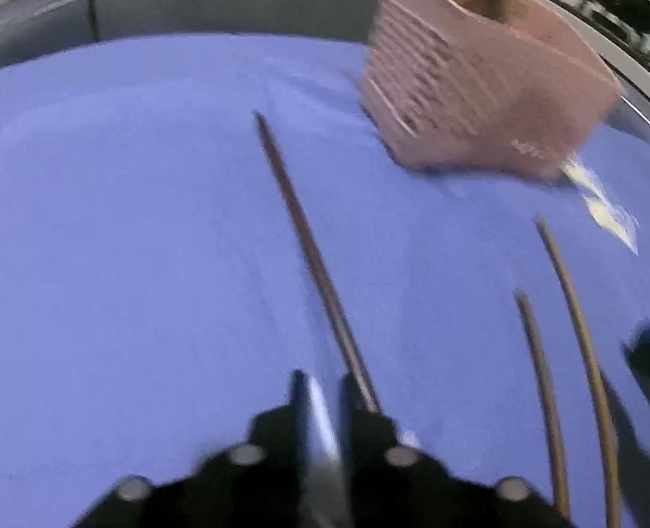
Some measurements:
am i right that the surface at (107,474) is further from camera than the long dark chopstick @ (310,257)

Nope.

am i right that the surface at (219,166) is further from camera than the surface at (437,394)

Yep.

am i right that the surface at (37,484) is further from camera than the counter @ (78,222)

Nope.

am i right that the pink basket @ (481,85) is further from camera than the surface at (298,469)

Yep.

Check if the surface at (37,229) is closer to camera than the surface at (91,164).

Yep.

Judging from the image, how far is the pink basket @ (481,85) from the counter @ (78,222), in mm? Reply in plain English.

That's roughly 214 millimeters.

